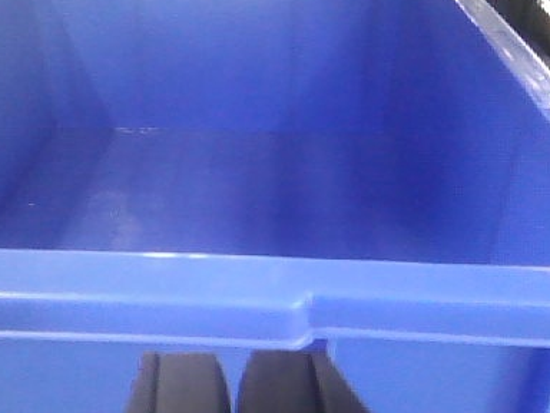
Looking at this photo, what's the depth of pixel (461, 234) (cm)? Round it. I'd say 41 centimeters.
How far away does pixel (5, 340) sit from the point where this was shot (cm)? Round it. The depth is 21 centimeters.
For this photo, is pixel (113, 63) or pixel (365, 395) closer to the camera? Going with pixel (365, 395).
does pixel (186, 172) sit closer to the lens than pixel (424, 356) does no
